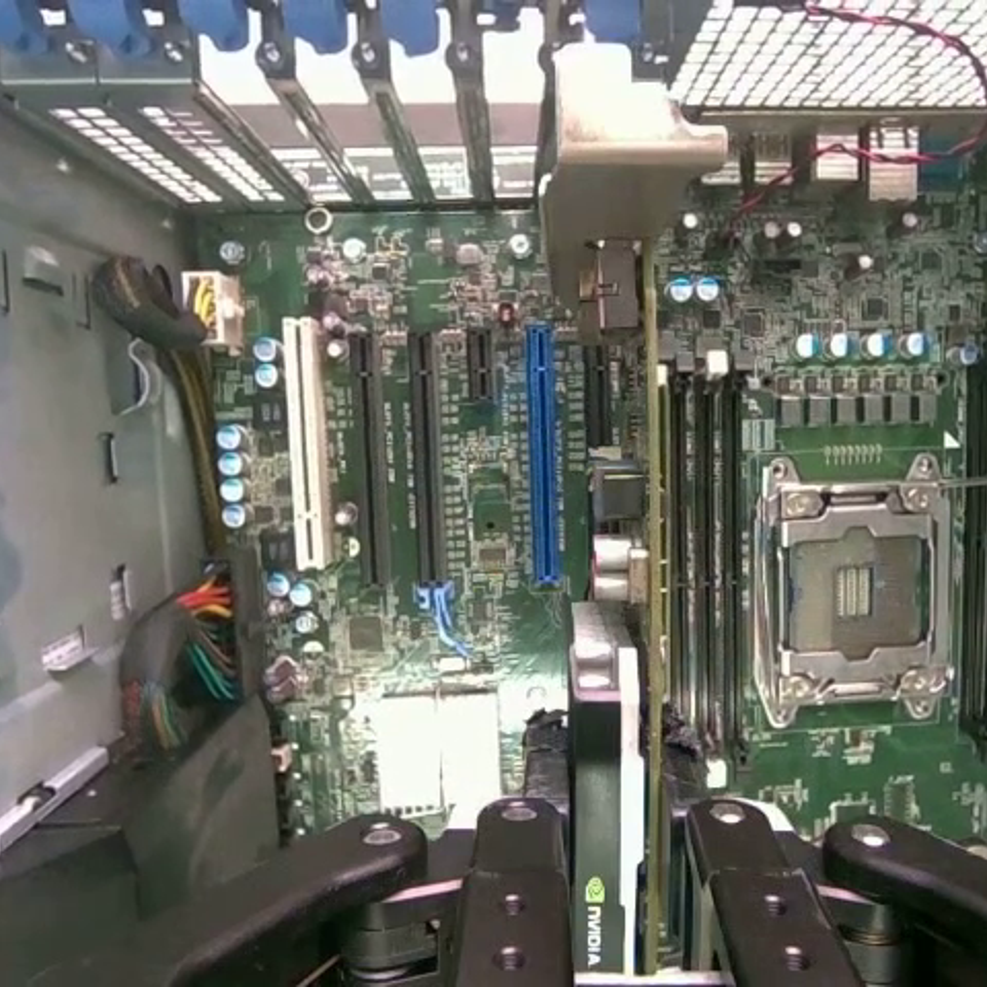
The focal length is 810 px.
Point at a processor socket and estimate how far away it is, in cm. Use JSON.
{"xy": [852, 556], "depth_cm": 30.3}
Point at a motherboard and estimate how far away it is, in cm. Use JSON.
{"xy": [418, 412], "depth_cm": 28.5}
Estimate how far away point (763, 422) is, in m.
0.298
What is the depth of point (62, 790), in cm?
19.1
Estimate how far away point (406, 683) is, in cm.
29.8
